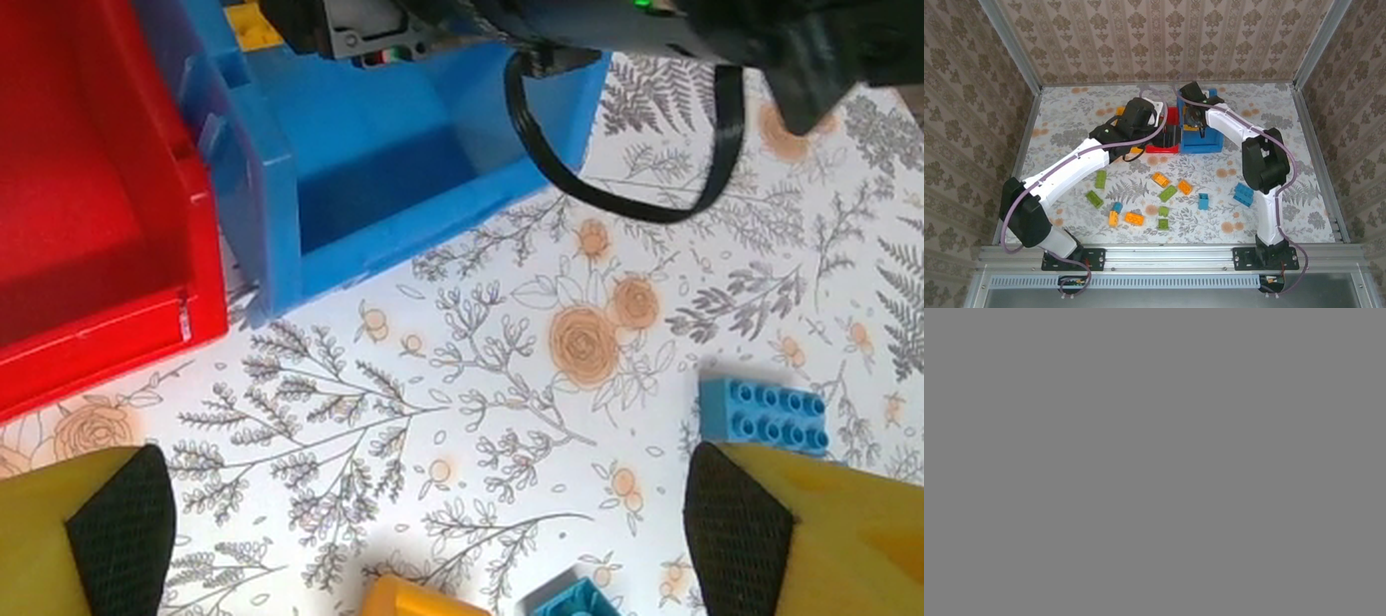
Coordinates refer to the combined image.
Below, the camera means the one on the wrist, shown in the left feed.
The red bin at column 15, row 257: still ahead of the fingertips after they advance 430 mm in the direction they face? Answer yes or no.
no
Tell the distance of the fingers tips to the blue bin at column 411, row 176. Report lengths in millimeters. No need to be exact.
277 mm from the fingertips.
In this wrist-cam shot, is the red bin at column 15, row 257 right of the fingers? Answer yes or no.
no
